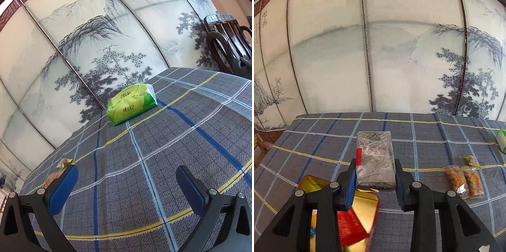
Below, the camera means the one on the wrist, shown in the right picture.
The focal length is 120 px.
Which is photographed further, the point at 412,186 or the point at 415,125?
the point at 415,125

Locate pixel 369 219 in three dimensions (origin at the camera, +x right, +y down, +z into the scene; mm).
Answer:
(-20, 185, 182)

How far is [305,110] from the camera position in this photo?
0.752 m

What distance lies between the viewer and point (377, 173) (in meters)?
0.101

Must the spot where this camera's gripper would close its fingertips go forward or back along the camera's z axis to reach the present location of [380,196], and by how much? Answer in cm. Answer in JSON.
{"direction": "forward", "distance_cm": 10.1}

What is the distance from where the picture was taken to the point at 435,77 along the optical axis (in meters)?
0.522

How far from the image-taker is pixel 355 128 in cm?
43.3

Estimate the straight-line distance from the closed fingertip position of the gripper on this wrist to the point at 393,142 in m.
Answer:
0.242

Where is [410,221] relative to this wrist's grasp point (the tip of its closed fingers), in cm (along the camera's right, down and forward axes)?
(6.9, 14.8, 4.6)

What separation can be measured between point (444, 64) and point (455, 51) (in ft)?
0.331

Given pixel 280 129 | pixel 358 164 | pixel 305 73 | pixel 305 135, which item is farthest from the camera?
pixel 280 129

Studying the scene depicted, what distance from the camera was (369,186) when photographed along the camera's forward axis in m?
0.094

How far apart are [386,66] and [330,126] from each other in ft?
1.262

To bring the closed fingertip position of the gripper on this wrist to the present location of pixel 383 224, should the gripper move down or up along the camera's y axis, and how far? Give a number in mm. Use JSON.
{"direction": "down", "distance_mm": 151}

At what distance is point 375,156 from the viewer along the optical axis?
113 millimetres

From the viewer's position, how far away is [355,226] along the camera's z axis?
15.9 cm

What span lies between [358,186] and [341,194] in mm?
30

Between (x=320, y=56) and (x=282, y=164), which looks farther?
(x=320, y=56)

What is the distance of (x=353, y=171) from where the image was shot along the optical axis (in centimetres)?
9.4

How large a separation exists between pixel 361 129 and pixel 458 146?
0.344m

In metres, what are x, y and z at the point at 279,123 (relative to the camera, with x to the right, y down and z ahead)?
(-1.104, -0.041, 0.973)

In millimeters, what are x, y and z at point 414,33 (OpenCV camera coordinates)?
(161, -430, 411)

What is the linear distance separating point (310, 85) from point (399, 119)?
1.908 ft

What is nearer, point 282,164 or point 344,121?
point 282,164

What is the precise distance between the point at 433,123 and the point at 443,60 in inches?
13.02

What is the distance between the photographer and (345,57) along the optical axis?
52.2 cm

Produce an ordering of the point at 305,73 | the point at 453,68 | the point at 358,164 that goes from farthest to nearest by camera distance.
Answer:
the point at 305,73 → the point at 453,68 → the point at 358,164
